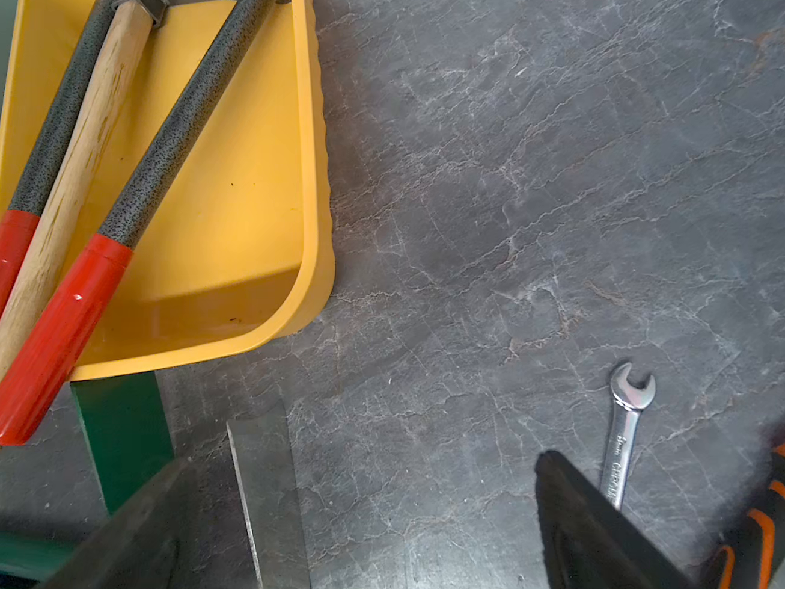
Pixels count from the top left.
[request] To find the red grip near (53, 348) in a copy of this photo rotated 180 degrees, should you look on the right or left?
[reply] Right.
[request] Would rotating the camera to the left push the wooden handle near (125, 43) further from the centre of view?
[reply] No.
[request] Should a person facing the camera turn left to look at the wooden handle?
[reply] No.
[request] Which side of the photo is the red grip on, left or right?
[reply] Left.
